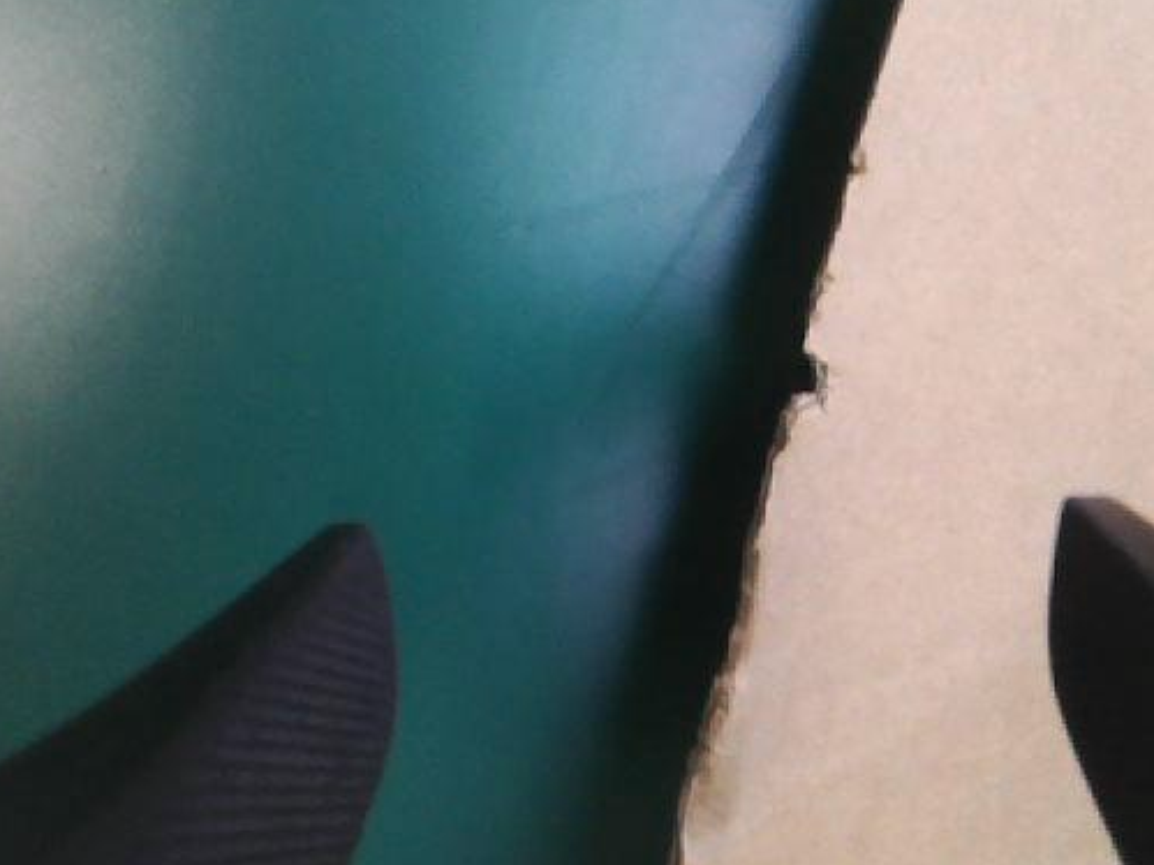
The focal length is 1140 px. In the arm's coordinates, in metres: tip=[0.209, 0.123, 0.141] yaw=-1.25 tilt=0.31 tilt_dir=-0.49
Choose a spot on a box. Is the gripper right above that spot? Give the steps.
Box: pixel (1090, 213)
Going straight down, the gripper lands at: (620, 428)
Offset right in the image ≈ 0.082 m
Offset up in the image ≈ 0.031 m
Image right, in the arm's axes = (cos(yaw), sin(yaw)) = (cos(-1.25), sin(-1.25)) = (0.315, -0.949)
Image up, in the arm's axes = (-sin(yaw), cos(yaw)) = (0.949, 0.315)
Move = offset right × image right + offset up × image up = 0.082 × (0.315, -0.949) + 0.031 × (0.949, 0.315) = (0.055, -0.068) m
New position = tip + move = (0.209, 0.123) + (0.055, -0.068) = (0.264, 0.055) m
Length of the move = √(0.055² + (-0.068)²) = 0.087 m
Lined up (within 0.02 m)? 0.087 ≥ 0.02, so no
